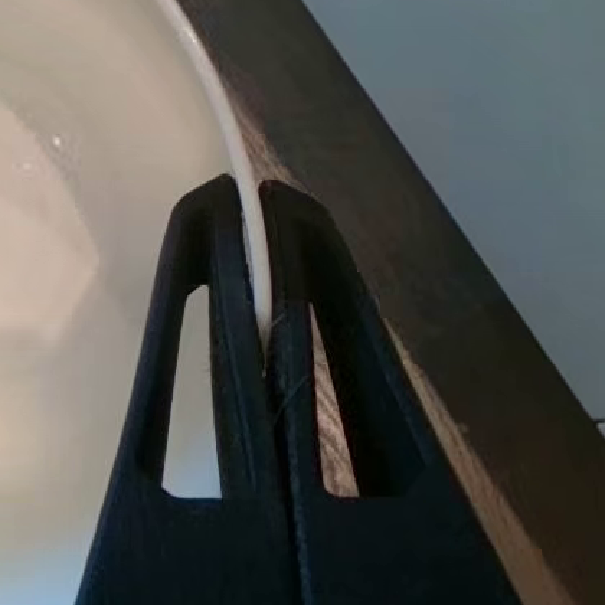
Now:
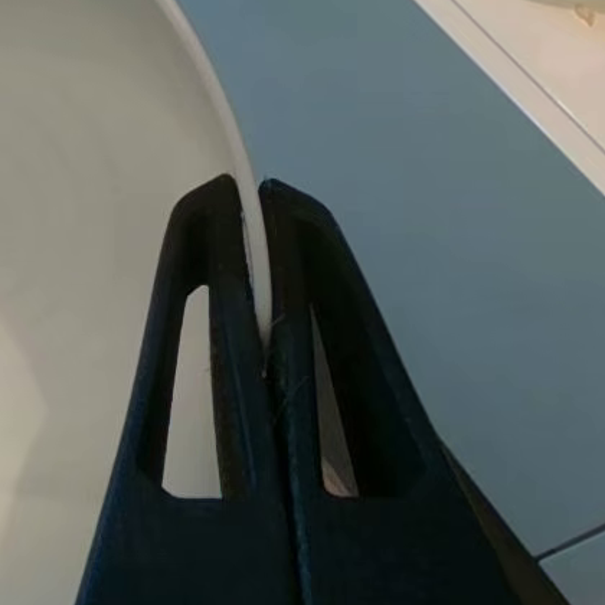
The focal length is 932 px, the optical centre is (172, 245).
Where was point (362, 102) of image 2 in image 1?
out of view
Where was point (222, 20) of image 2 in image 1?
out of view
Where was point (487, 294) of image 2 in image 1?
[590, 152]
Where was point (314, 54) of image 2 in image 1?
out of view
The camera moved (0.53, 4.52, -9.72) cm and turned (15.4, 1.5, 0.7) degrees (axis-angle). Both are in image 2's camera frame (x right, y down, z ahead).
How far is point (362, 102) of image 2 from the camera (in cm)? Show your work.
Match in image 1: out of view, so can't triangulate
Depth by eye ~ 57.3 cm
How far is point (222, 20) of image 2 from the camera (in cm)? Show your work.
Match in image 1: out of view, so can't triangulate
Depth by eye ~ 68.3 cm
